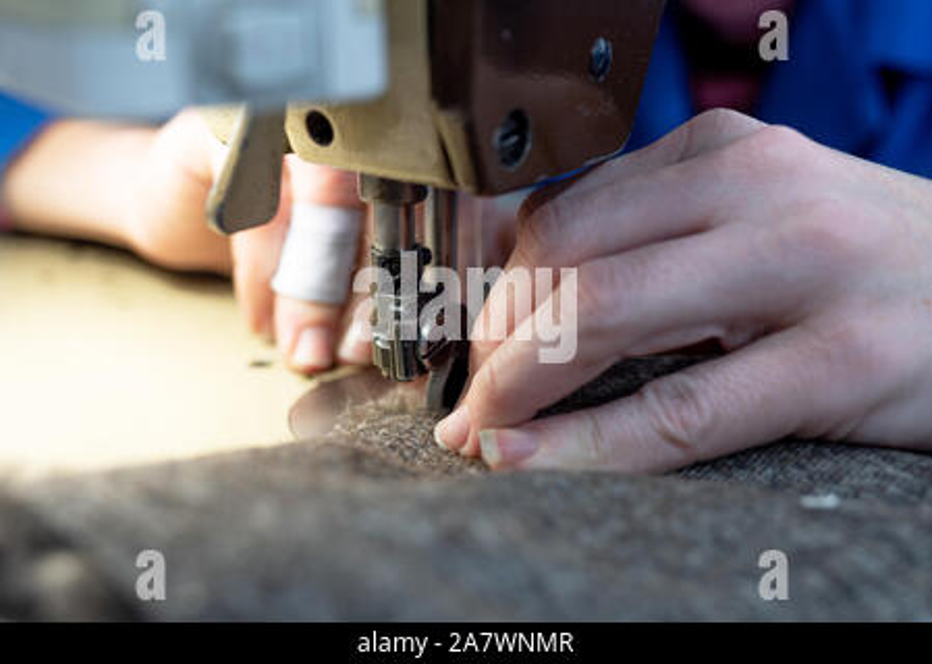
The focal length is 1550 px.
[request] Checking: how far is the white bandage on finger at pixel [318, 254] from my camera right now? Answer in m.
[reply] 0.398 m
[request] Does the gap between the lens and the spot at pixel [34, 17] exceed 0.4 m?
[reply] no
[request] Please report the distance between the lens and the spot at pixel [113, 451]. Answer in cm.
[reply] 34.7 cm
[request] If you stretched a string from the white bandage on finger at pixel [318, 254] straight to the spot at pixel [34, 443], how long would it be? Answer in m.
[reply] 0.088 m
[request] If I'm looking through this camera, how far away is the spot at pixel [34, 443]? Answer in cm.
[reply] 35.1 cm
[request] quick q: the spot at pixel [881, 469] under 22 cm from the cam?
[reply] no
